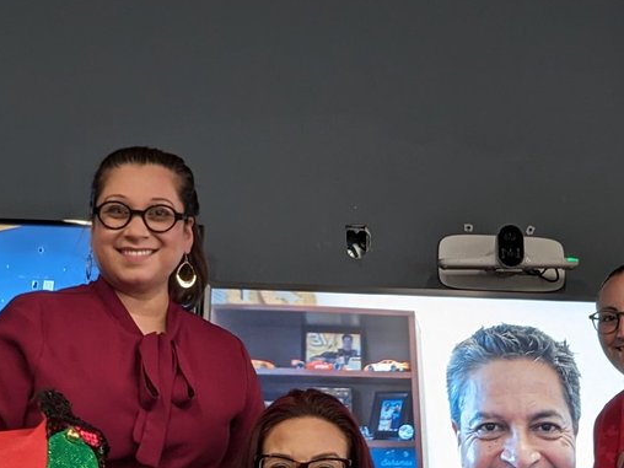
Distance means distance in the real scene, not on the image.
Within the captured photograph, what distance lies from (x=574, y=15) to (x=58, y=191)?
160cm

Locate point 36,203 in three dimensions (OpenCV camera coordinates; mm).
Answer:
(-754, -84, 3465)

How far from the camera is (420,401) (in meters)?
3.18

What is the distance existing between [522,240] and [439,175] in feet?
1.05

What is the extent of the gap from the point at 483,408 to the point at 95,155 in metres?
1.27

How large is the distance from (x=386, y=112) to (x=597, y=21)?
715mm

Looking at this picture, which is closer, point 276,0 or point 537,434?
point 537,434

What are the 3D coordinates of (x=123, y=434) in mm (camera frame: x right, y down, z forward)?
(-319, 339, 2152)

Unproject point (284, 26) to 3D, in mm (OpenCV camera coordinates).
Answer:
(-81, -607, 3675)

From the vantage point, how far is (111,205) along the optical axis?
2.25 metres

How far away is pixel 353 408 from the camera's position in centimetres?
315

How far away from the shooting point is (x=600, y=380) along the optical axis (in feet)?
10.5

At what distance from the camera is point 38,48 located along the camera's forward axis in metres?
3.61

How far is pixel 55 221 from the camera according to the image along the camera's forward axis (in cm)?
332

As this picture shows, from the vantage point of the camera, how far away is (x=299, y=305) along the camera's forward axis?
325cm

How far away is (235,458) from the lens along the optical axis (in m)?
2.28

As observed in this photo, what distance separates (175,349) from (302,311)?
100 cm

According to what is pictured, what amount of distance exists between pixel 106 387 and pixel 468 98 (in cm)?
180

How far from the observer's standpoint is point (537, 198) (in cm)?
356
